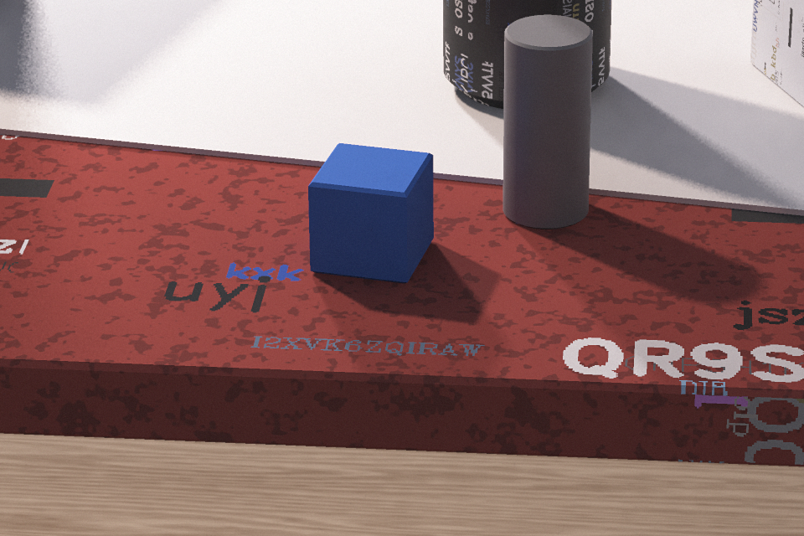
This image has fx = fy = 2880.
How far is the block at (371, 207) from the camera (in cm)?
98.2
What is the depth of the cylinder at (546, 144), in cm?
98.2
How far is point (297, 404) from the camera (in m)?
0.913
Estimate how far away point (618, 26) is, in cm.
114.9
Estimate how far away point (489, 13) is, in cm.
105.7
